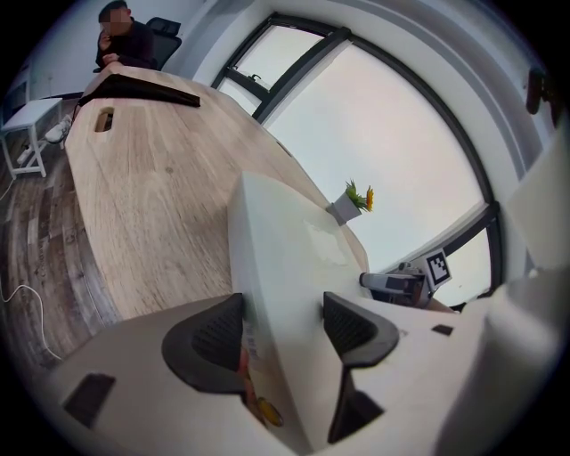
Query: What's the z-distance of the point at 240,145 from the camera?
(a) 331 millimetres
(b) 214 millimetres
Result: a
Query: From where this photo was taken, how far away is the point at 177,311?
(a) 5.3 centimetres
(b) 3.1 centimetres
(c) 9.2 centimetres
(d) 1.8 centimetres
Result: a
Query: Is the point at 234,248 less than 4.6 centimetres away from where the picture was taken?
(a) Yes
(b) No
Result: b
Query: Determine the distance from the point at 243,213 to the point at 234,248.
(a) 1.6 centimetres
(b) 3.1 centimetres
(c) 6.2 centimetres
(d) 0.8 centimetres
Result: b
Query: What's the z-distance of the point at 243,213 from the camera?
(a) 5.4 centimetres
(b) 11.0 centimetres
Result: b
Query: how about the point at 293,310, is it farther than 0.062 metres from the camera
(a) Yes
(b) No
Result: a
